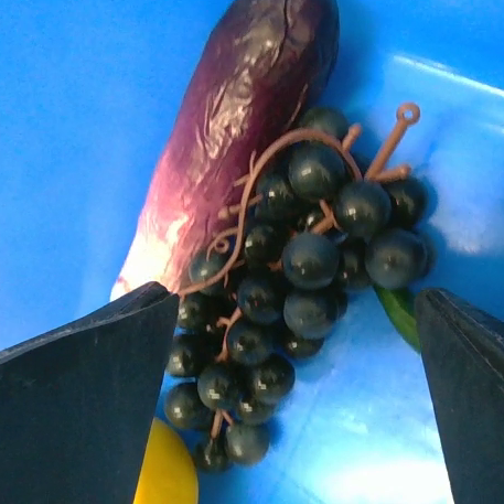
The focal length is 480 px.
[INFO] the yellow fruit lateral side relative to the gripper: left
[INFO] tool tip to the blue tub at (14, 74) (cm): 10.4
